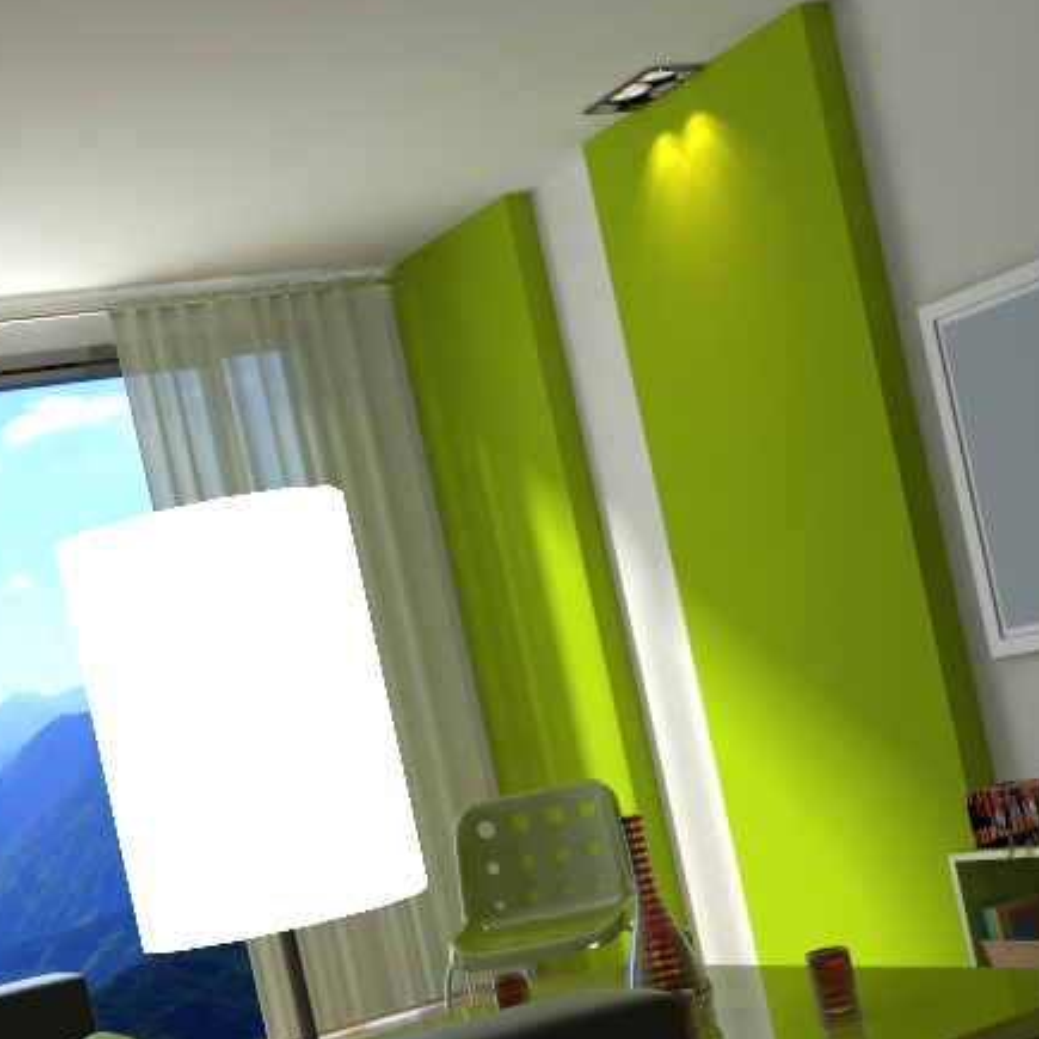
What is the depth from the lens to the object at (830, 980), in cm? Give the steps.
Edge pixels: (825, 946), (841, 1022)
Real size across the view ≈ 13.5 cm
Size in the image = sqrt((841 - 825)^2 + (1022 - 946)^2) = 78 px
Focal length ≈ 2120 px
Depth = focal length * real size / size in the image = 2120 * 13.5 / 78 = 366.9 cm
